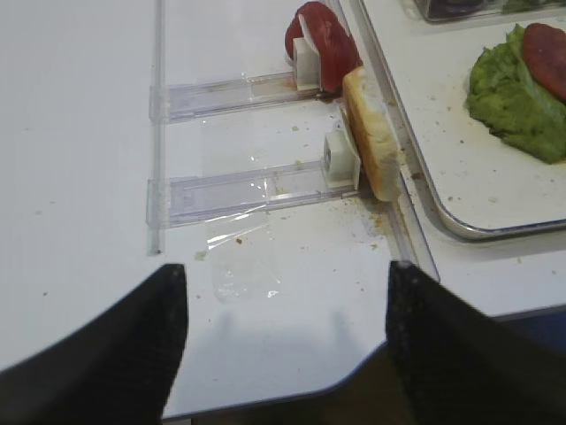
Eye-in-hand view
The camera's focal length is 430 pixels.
forward distance from the gripper tips along the approach axis to the red tomato slice at 545,42 ... 8.8 inches
Wrist camera up/down from the gripper axis toward the red tomato slice at 545,42 ... up
gripper lateral delta to the red tomato slice at 545,42 ... right: 7.4 inches
